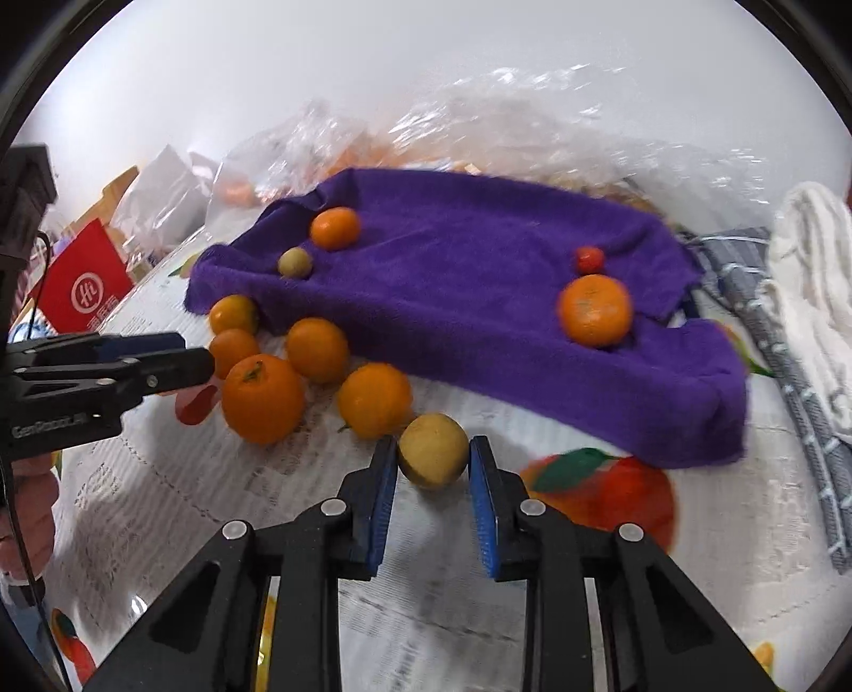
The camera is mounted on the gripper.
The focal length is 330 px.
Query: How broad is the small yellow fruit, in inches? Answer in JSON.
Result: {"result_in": 1.0}
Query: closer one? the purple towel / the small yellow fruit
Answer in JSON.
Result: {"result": "small yellow fruit"}
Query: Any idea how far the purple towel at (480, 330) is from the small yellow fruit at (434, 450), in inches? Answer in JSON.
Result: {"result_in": 2.2}
